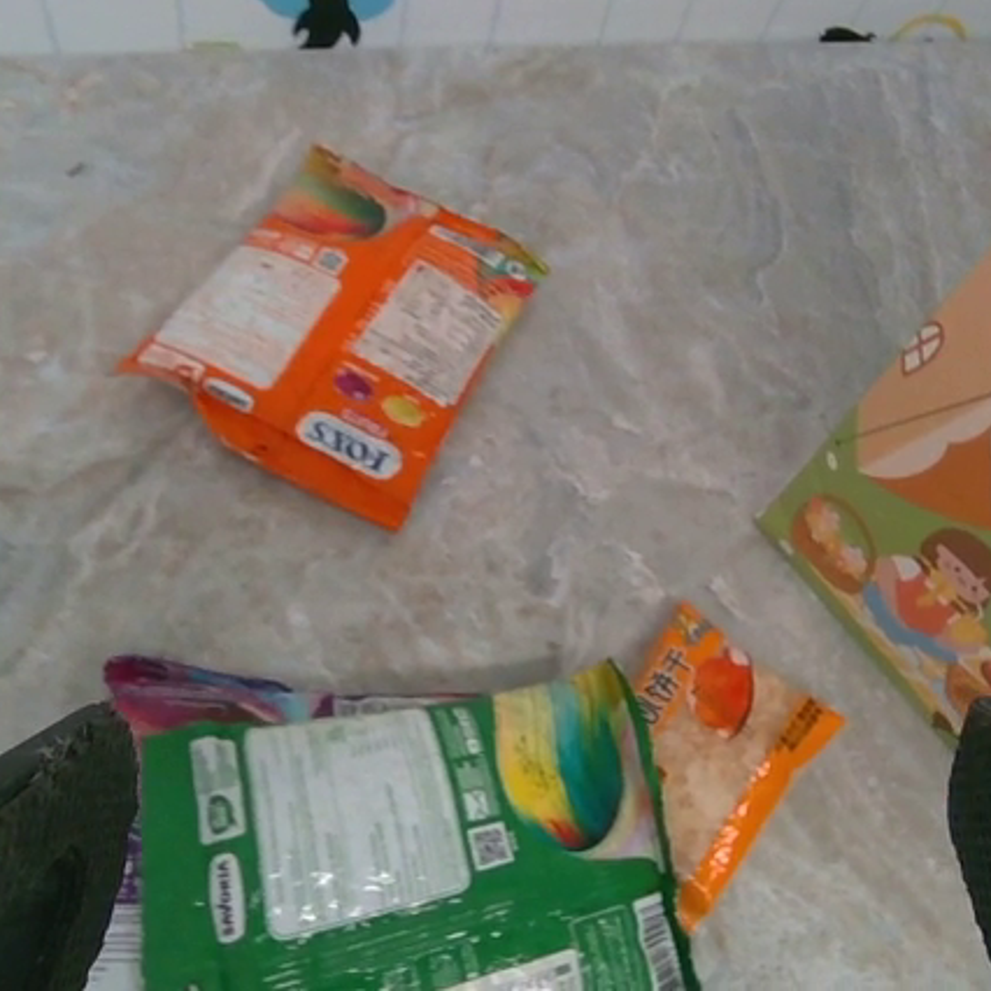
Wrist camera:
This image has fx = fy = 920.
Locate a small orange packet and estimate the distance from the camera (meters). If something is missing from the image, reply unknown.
731,736, 0.329 metres
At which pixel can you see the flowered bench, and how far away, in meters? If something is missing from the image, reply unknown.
unknown
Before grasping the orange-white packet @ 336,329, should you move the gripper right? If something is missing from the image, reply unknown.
No.
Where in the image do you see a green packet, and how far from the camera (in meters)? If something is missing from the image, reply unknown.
405,829, 0.266 metres
